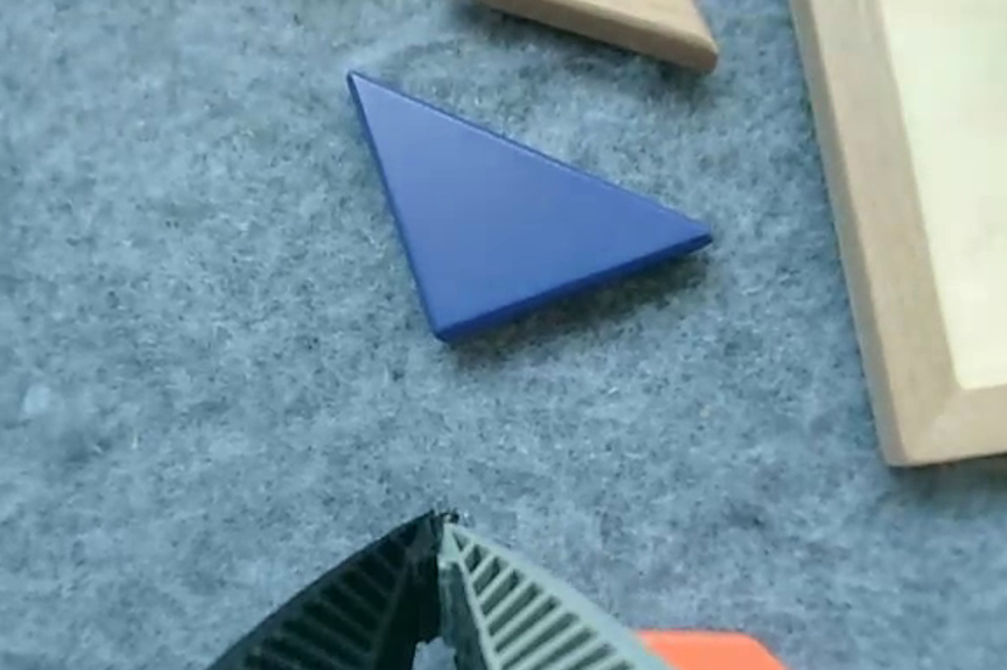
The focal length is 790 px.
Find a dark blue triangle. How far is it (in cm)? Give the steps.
Position in the image: (503, 217)
Endpoints: (449, 341), (532, 149)
Size in the image = √((532 - 449)² + (341 - 149)²) = 209 px
Actual size ≈ 3.3 cm
Depth = focal length × actual size / size in the image = 790 × 3.3 / 209 = 12.5 cm
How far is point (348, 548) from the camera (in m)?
0.13
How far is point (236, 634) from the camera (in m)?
0.14
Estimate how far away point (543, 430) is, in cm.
13.1
